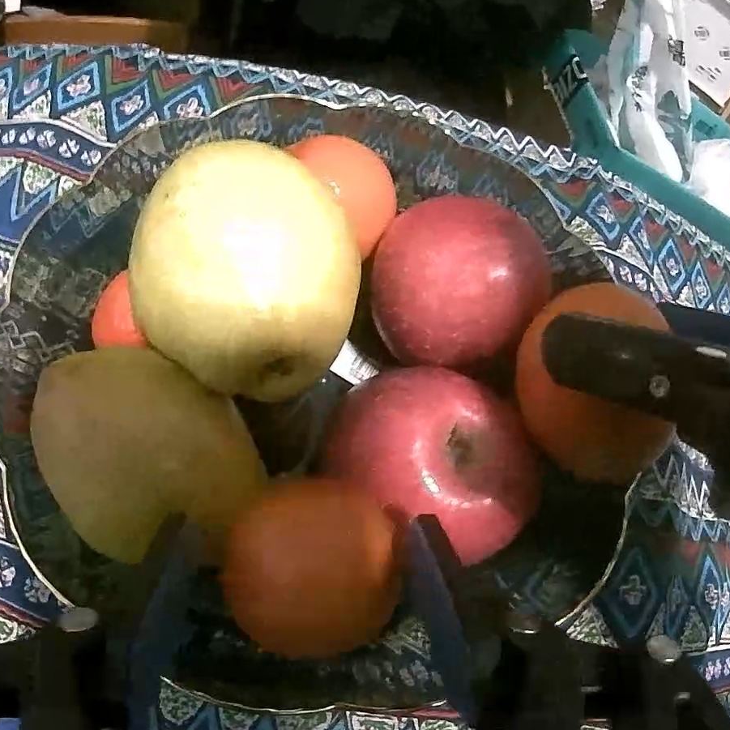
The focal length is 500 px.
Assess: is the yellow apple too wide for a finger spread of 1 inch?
yes

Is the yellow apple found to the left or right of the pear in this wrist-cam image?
right

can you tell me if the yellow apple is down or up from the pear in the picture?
up

